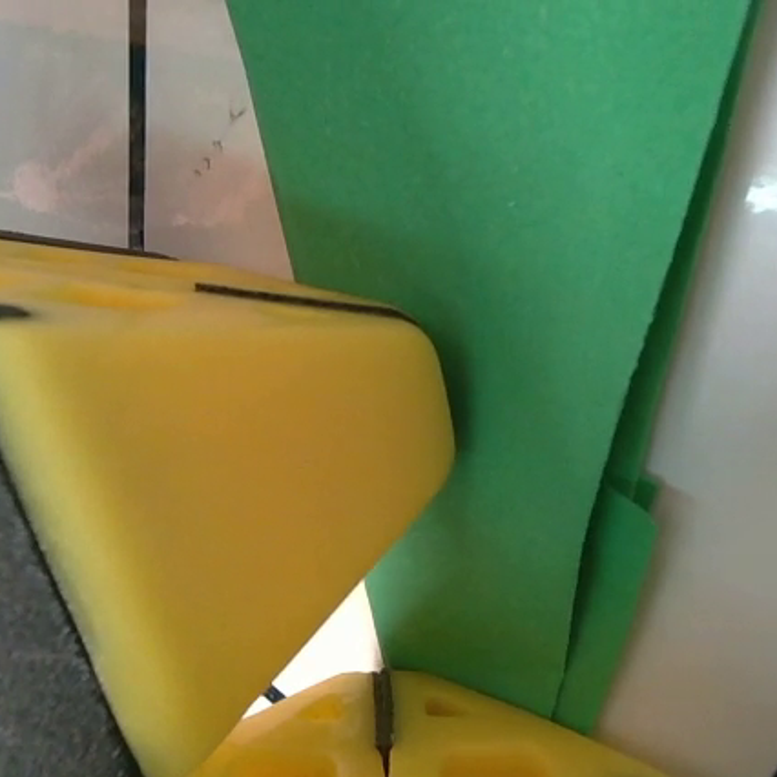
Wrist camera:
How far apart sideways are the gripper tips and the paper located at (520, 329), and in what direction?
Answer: From here, 11 millimetres right.
